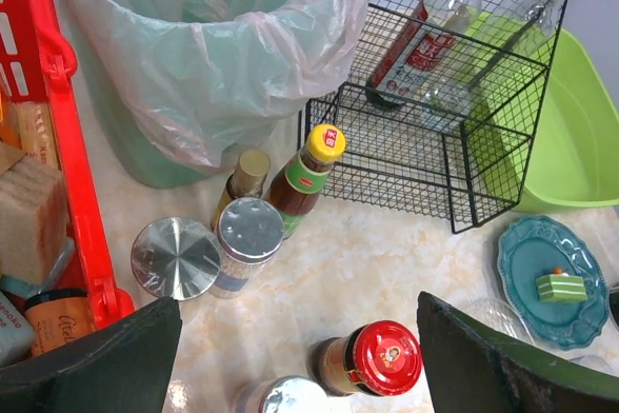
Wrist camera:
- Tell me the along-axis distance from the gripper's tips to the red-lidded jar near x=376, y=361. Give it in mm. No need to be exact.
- Approx. 77 mm.
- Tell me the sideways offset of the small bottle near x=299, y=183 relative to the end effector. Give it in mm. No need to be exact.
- 2 mm right.
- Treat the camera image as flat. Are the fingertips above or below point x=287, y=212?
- Below.
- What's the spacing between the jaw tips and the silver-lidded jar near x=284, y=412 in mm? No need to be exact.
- Approx. 188 mm.
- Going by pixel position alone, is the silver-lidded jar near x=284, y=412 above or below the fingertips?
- Below.
